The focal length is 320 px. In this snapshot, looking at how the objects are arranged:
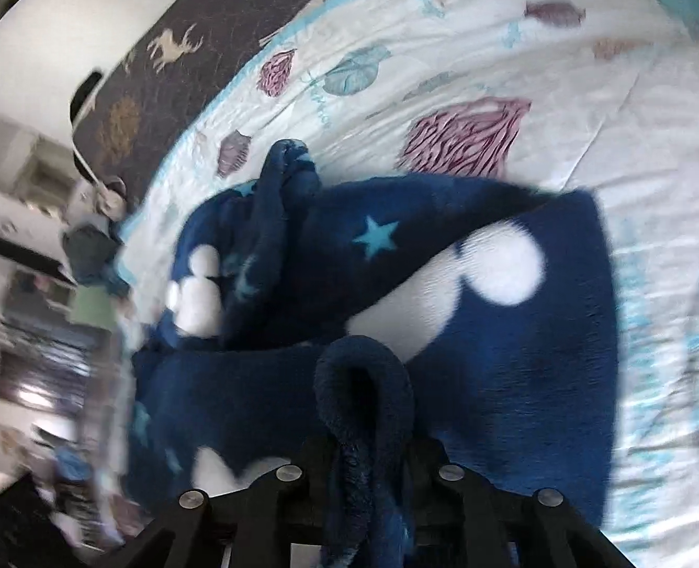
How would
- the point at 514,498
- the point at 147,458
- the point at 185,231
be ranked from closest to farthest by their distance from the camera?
the point at 514,498
the point at 147,458
the point at 185,231

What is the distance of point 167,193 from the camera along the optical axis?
2.325ft

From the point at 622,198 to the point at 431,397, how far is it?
0.128 m

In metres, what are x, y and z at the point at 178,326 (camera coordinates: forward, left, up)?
(0.230, 0.137, -0.030)

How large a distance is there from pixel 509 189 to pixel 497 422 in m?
0.097

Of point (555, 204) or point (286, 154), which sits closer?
point (555, 204)

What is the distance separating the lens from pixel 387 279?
0.463 feet

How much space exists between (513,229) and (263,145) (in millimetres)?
472

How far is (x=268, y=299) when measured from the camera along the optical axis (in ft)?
0.565

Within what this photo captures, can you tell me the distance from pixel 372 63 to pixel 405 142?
259mm

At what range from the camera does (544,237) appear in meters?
0.099

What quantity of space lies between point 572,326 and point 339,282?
0.339ft

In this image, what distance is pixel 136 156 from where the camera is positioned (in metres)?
0.835

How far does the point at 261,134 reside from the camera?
482 mm

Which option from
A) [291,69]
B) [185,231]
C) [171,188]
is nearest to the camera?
[185,231]

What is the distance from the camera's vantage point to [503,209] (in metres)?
0.123

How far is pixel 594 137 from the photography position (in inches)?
5.09

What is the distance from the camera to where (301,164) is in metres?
0.209

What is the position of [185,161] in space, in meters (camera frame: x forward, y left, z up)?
(0.656, 0.386, 0.300)

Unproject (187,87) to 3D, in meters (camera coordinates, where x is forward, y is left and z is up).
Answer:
(0.669, 0.437, 0.542)

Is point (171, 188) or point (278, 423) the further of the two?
point (171, 188)

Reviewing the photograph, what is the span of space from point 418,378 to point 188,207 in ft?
2.108

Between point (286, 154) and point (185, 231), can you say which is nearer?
point (286, 154)
